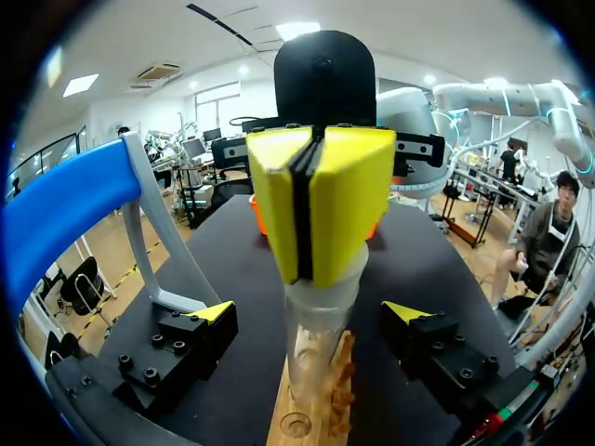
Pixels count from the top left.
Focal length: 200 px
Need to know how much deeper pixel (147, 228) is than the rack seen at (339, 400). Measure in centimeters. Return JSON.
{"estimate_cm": 186.8}
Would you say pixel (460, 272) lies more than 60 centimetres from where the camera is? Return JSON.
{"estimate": false}
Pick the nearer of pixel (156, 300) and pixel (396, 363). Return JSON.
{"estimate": "pixel (396, 363)"}
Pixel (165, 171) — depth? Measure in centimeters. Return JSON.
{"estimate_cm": 325.2}
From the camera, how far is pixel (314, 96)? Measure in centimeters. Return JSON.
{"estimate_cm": 10.9}
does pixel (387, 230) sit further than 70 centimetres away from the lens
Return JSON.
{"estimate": false}
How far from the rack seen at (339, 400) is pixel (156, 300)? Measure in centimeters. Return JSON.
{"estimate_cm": 32.0}
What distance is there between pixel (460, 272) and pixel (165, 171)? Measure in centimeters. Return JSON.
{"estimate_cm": 463.2}
